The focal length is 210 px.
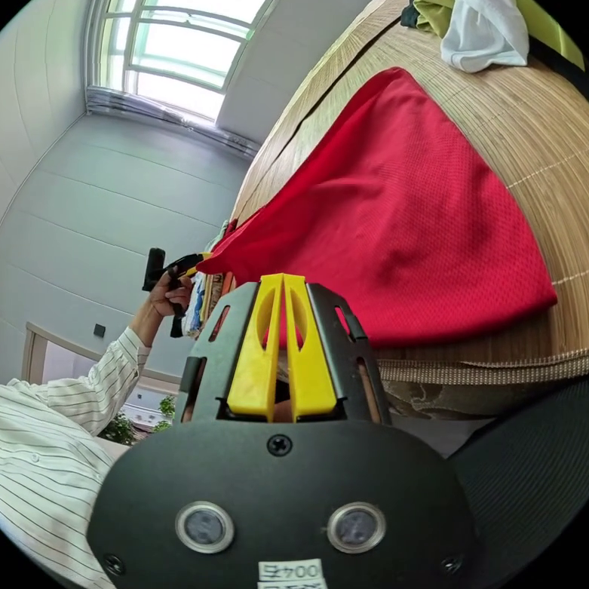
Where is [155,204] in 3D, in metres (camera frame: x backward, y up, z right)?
(-1.951, 1.028, -1.592)

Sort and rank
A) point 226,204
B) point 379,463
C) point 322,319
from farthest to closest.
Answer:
1. point 226,204
2. point 322,319
3. point 379,463

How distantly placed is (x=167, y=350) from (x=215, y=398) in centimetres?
225.2

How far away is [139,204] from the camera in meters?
1.850

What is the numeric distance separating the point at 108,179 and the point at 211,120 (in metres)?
1.626

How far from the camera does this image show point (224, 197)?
2.382 metres

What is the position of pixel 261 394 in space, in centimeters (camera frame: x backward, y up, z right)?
(-6.4, -3.3, -1.1)

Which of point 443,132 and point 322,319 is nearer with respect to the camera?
point 322,319

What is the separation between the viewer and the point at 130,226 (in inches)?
69.96

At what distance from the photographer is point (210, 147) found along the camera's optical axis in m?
2.372

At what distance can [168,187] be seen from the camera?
204.7 cm

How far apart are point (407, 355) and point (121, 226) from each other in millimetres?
2633

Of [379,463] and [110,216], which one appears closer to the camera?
[379,463]

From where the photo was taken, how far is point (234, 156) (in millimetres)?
2530

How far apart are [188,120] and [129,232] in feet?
5.777

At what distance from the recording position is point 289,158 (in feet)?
2.028

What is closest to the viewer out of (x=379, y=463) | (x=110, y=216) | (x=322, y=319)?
(x=379, y=463)

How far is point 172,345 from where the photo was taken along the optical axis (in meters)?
1.884

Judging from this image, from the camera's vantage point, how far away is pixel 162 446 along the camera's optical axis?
41 mm

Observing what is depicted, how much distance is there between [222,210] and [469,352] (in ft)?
8.746

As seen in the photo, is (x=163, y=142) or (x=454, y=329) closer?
(x=454, y=329)

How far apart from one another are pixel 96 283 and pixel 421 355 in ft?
8.262

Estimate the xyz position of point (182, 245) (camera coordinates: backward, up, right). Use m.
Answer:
(-2.056, 0.528, -1.219)
